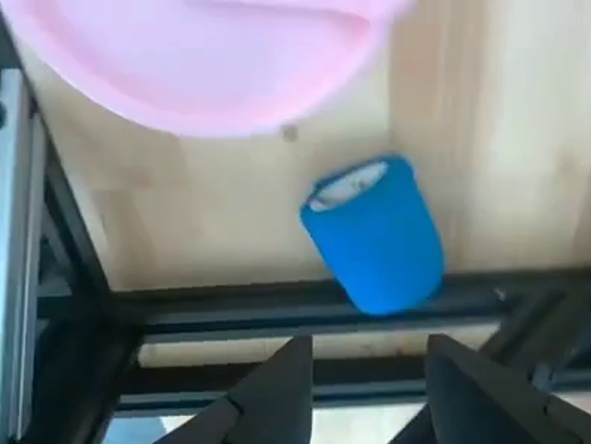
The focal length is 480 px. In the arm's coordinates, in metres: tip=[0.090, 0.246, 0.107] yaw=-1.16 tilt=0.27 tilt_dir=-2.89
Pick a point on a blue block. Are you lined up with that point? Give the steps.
Blue block: pixel (376, 235)
Going straight down, the gripper lands at: (362, 145)
Error right in the picture ≈ 0.006 m
Error up in the picture ≈ -0.023 m
Picture right, in the arm's axes = (cos(yaw), sin(yaw)) = (cos(-1.16), sin(-1.16)) = (0.399, -0.917)
Picture up, in the arm's axes = (-sin(yaw), cos(yaw)) = (0.917, 0.399)
Move = error right * picture right + error up * picture up = 0.006 * (0.399, -0.917) + (-0.023) * (0.917, 0.399) = (-0.019, -0.015) m
New position = tip + move = (0.090, 0.246) + (-0.019, -0.015) = (0.071, 0.231) m
Distance to move = sqrt((-0.019)^2 + (-0.015)^2) = 0.024 m
Lined up (within 0.02 m)? 0.024 >= 0.02, so no
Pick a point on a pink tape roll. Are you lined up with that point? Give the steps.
Pink tape roll: pixel (204, 60)
Going straight down, the gripper lands at: (362, 145)
Error right in the picture ≈ -0.040 m
Error up in the picture ≈ 0.054 m
Picture right, in the arm's axes = (cos(yaw), sin(yaw)) = (cos(-1.16), sin(-1.16)) = (0.399, -0.917)
Picture up, in the arm's axes = (-sin(yaw), cos(yaw)) = (0.917, 0.399)
Move = error right * picture right + error up * picture up = -0.040 * (0.399, -0.917) + 0.054 * (0.917, 0.399) = (0.034, 0.058) m
New position = tip + move = (0.090, 0.246) + (0.034, 0.058) = (0.124, 0.304) m
Distance to move = sqrt(0.034^2 + 0.058^2) = 0.067 m
Lined up (within 0.02 m)? 0.067 >= 0.02, so no
